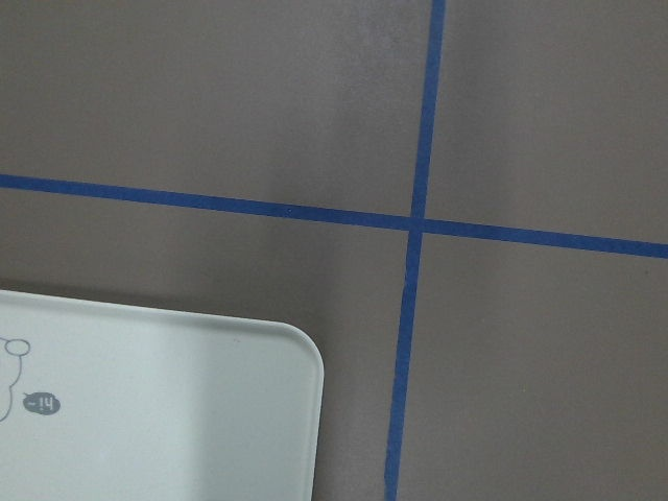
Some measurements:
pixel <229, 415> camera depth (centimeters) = 34.0
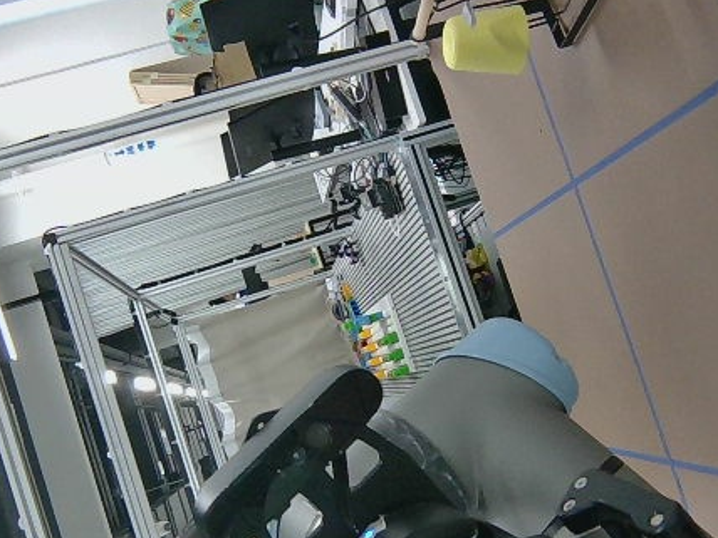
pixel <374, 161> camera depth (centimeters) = 234.1
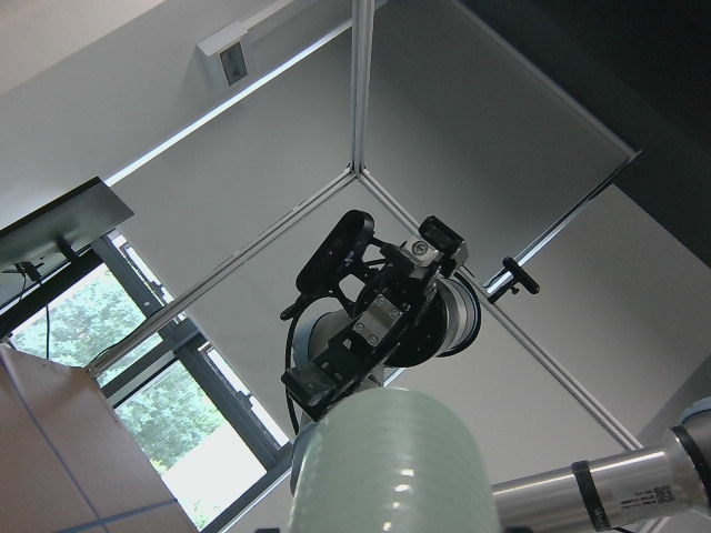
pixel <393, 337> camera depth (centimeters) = 34.5
